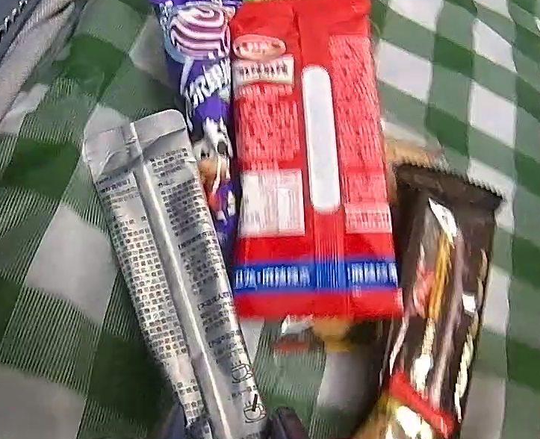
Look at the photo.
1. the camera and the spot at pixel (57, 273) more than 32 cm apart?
no
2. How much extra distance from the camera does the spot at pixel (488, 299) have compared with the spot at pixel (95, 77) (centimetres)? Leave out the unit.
4.3
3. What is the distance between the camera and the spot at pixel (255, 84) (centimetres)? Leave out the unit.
22.0
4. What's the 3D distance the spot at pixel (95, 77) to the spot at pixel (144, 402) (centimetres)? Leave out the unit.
13.1
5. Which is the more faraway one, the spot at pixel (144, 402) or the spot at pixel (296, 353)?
spot at pixel (296, 353)
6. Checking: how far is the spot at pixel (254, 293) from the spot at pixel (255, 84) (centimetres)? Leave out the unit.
8.3
